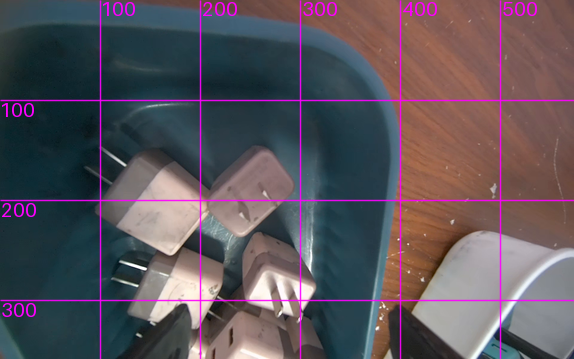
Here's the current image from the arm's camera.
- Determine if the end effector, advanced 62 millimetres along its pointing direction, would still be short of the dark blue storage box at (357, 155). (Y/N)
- N.
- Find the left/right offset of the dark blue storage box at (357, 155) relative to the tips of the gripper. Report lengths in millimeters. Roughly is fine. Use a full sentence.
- Measured sideways from the fingers, the position of the dark blue storage box at (357, 155) is 39 millimetres right.
